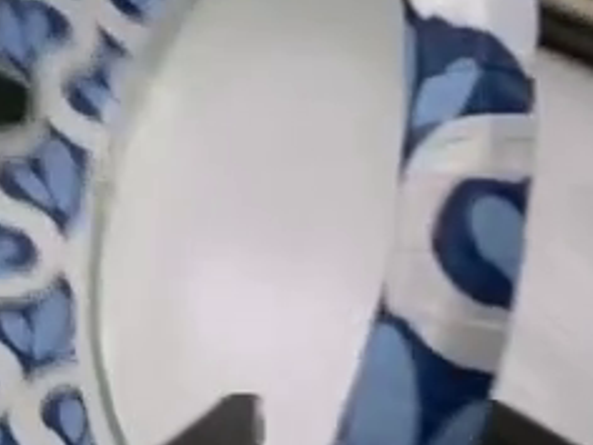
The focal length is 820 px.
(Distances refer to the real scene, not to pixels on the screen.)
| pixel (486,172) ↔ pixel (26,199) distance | 177 millimetres |
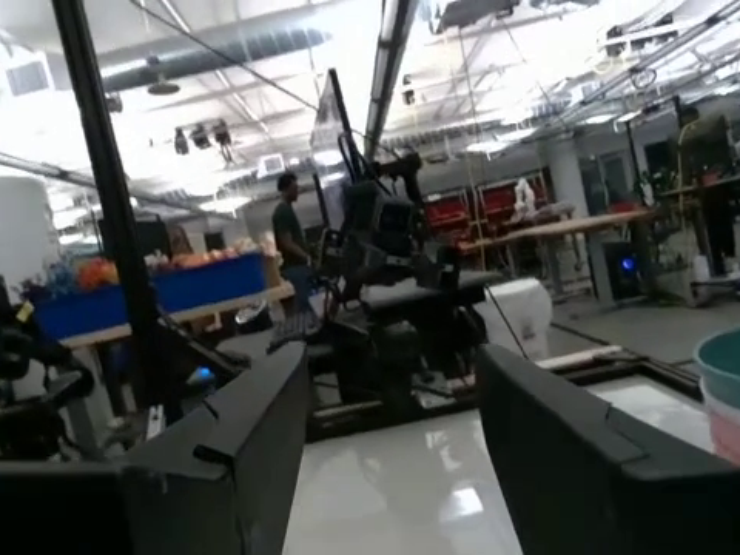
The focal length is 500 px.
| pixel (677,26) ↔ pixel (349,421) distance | 5011 millimetres |
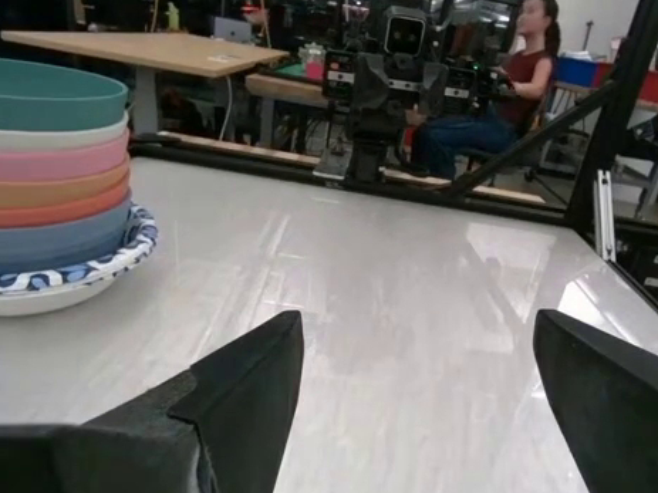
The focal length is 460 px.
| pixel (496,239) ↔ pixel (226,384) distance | 654 millimetres |
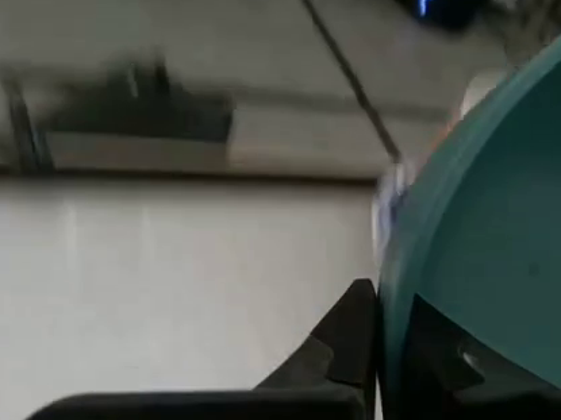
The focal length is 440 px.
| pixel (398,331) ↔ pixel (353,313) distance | 9 millimetres |
